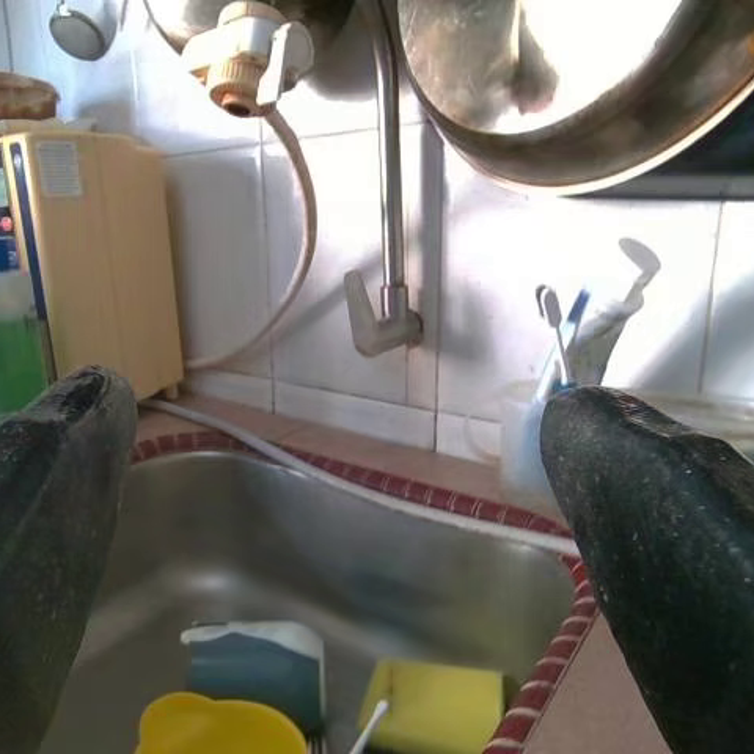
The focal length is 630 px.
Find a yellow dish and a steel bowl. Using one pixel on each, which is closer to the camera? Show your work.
Yellow dish: at (183, 723), depth ≈ 40.1 cm
Steel bowl: at (563, 95), depth ≈ 35.4 cm
Depths: 35.4 < 40.1
Closer: steel bowl
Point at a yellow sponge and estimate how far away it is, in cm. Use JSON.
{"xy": [446, 707], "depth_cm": 42.5}
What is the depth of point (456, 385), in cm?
52.6
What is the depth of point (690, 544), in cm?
6.5
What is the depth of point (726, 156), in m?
0.344
